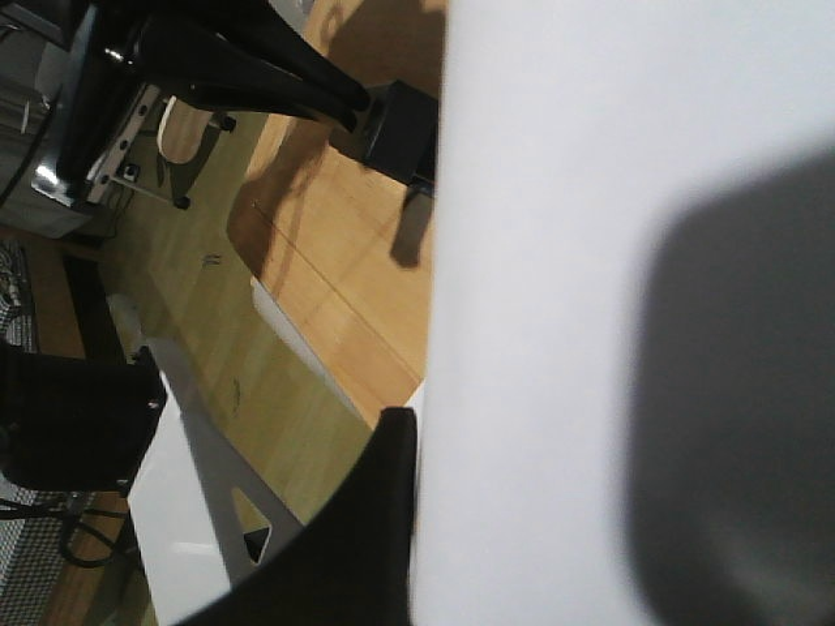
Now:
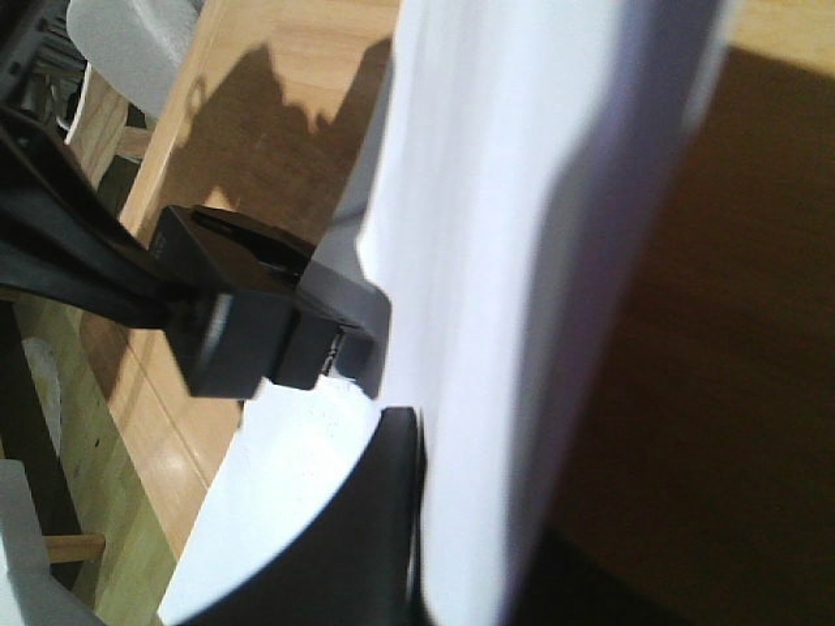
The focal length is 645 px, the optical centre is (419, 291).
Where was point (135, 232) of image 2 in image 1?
[276, 139]
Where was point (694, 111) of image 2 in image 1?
out of view
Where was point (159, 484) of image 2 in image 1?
[318, 330]
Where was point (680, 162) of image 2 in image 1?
out of view
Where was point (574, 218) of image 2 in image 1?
out of view
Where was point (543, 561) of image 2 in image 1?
on the gripper
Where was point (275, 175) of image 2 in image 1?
[417, 68]
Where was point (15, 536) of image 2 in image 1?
[183, 389]
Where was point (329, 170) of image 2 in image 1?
hidden
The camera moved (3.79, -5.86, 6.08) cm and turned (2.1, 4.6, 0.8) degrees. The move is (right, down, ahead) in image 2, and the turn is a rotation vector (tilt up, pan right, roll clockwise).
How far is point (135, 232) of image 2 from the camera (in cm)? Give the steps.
Same point in image 1: (276, 139)
Lens distortion: small
With the camera's turn undone = (276, 139) rotated by (-2.1, -4.6, -0.8) degrees = (220, 163)
Disparity in x = 220 - 135 = 85 px
Pixels from centre = 220 - 419 = -199 px
Depth = (focal length * move right - pixels from centre * move ahead) / disparity = (645 * 3.79 - (-199) * 6.08) / 85 = (2444.55 - (-1209.92)) / 85 = 3654.47 / 85 = 43.0 cm
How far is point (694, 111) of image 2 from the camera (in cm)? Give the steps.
Same point in image 1: out of view, so can't triangulate
Depth by eye ≈ 13.0 cm
